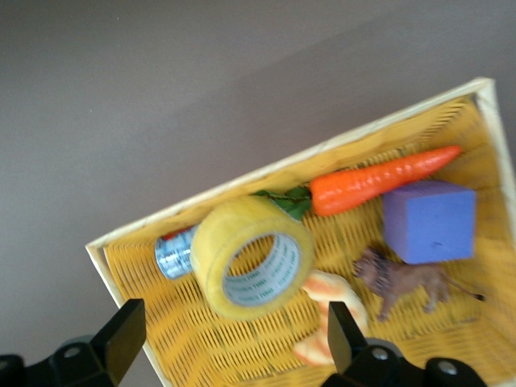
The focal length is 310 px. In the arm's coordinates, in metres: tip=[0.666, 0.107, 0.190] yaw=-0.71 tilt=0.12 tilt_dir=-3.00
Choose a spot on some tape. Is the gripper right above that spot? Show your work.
Tape: at (247, 296)
Where the gripper would land: (255, 240)
Offset right in the image ≈ -0.012 m
Offset up in the image ≈ -0.069 m
Image right, in the arm's axes = (cos(yaw), sin(yaw)) = (cos(-0.71), sin(-0.71)) = (0.758, -0.652)
Image up, in the arm's axes = (-sin(yaw), cos(yaw)) = (0.652, 0.758)
Move = offset right · image right + offset up · image up = -0.012 · (0.758, -0.652) + (-0.069) · (0.652, 0.758) = (-0.054, -0.044) m
New position = tip + move = (0.666, 0.107) + (-0.054, -0.044) = (0.612, 0.063) m
Length of the move = √((-0.054)² + (-0.044)²) = 0.070 m
Lined up (within 0.02 m)? 0.070 ≥ 0.02, so no
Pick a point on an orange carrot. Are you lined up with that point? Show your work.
Orange carrot: at (339, 191)
Where the gripper would land: (255, 240)
Offset right in the image ≈ 0.077 m
Offset up in the image ≈ 0.032 m
Image right, in the arm's axes = (cos(yaw), sin(yaw)) = (cos(-0.71), sin(-0.71)) = (0.758, -0.652)
Image up, in the arm's axes = (-sin(yaw), cos(yaw)) = (0.652, 0.758)
Move = offset right · image right + offset up · image up = 0.077 · (0.758, -0.652) + 0.032 · (0.652, 0.758) = (0.079, -0.026) m
New position = tip + move = (0.666, 0.107) + (0.079, -0.026) = (0.745, 0.081) m
Length of the move = √(0.079² + (-0.026)²) = 0.083 m
Lined up (within 0.02 m)? 0.083 ≥ 0.02, so no
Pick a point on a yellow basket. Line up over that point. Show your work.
Yellow basket: at (194, 347)
Where the gripper would land: (255, 240)
Offset right in the image ≈ -0.086 m
Offset up in the image ≈ -0.173 m
Image right, in the arm's axes = (cos(yaw), sin(yaw)) = (cos(-0.71), sin(-0.71)) = (0.758, -0.652)
Image up, in the arm's axes = (-sin(yaw), cos(yaw)) = (0.652, 0.758)
Move = offset right · image right + offset up · image up = -0.086 · (0.758, -0.652) + (-0.173) · (0.652, 0.758) = (-0.178, -0.075) m
New position = tip + move = (0.666, 0.107) + (-0.178, -0.075) = (0.488, 0.032) m
Length of the move = √((-0.178)² + (-0.075)²) = 0.193 m
Already lined up (within 0.02 m)? 0.193 ≥ 0.02, so no
